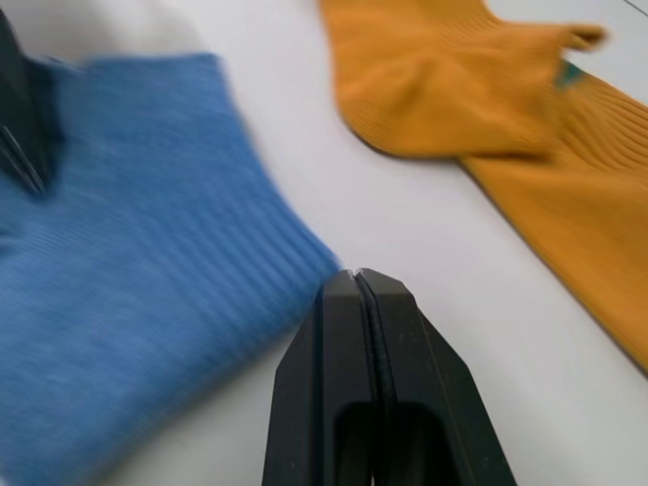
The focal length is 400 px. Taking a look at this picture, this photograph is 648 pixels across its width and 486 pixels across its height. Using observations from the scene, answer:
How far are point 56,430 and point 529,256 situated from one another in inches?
4.97

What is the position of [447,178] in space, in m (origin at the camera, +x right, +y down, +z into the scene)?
(0.041, -0.020, 0.132)

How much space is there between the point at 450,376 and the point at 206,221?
73mm

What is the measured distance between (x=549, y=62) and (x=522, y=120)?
0.024m

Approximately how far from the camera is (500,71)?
0.459 ft

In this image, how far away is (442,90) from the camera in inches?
5.46

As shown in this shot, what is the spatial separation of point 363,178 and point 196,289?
64mm

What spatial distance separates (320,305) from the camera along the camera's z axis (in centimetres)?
7.4

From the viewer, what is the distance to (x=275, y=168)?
12.6 centimetres

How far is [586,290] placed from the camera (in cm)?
11.0

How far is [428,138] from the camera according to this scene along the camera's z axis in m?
0.135

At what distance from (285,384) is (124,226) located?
6.9 cm

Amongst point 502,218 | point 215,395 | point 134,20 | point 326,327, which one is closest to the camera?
point 326,327

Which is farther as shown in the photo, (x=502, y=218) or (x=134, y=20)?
(x=134, y=20)

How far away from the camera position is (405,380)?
0.059m

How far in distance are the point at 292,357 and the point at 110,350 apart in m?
0.045

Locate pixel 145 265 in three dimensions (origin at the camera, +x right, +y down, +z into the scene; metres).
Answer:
(-0.044, 0.006, 0.098)

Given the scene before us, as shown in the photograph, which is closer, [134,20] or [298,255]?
[298,255]

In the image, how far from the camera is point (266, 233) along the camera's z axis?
10.4 centimetres

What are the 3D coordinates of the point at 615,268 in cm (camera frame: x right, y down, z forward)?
(8.2, 0.8, 11.1)

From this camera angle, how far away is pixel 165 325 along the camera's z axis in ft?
0.290

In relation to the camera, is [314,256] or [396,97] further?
[396,97]

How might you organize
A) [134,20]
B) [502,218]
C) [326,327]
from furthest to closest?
1. [134,20]
2. [502,218]
3. [326,327]
